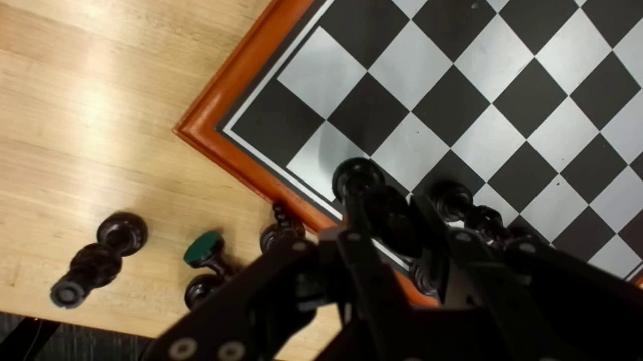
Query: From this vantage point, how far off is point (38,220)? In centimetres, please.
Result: 25.6 centimetres.
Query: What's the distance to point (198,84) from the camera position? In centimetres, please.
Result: 23.9 centimetres.
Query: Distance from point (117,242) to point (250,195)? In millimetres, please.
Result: 92 millimetres.
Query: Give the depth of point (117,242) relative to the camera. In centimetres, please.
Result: 24.4 centimetres.
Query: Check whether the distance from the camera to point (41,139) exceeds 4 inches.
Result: Yes.
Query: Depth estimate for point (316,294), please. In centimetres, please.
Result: 11.9 centimetres.
